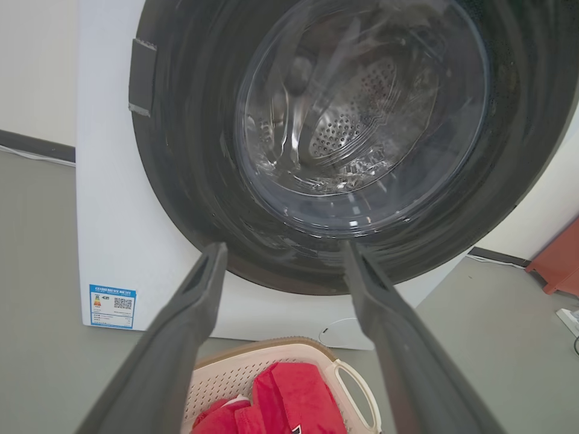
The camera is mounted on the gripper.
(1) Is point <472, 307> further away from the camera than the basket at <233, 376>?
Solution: Yes.
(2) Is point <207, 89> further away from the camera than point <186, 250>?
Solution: No.
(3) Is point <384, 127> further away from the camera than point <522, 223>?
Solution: No.
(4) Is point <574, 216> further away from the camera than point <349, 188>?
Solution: Yes.
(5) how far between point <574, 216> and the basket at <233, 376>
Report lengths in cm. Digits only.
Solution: 147.4
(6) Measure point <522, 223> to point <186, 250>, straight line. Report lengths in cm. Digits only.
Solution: 130.2
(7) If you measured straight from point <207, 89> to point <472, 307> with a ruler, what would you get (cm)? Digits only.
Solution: 103.6
